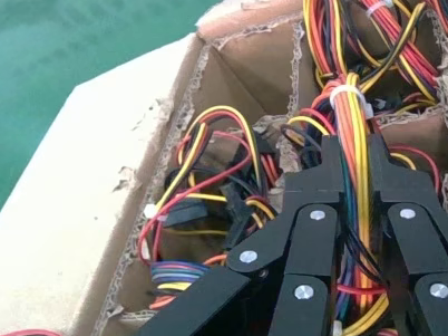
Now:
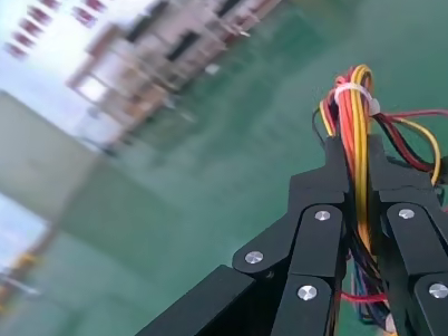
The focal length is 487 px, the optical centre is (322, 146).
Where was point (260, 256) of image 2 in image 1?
on the gripper
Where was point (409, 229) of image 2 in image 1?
on the gripper
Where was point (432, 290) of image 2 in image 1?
on the gripper
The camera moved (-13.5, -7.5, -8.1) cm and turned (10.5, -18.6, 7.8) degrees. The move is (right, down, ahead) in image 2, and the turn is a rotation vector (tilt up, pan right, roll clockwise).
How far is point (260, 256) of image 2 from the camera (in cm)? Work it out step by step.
Same point in image 1: it moves with the camera, so can't triangulate
Estimated depth ≈ 10.6 cm
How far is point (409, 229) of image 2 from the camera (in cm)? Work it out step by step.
Same point in image 1: it moves with the camera, so can't triangulate
Estimated depth ≈ 11.5 cm
